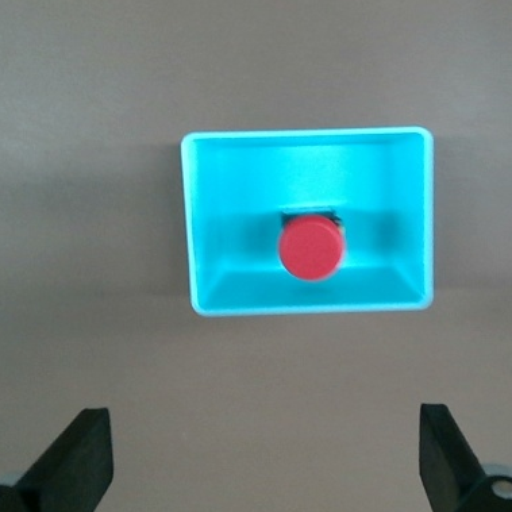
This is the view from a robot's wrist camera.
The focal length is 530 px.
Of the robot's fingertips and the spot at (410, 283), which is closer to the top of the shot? the spot at (410, 283)
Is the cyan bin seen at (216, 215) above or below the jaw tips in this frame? above
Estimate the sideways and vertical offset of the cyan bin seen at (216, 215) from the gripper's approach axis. left by 2.0 inches, up by 1.9 inches
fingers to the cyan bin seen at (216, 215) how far 8.9 inches
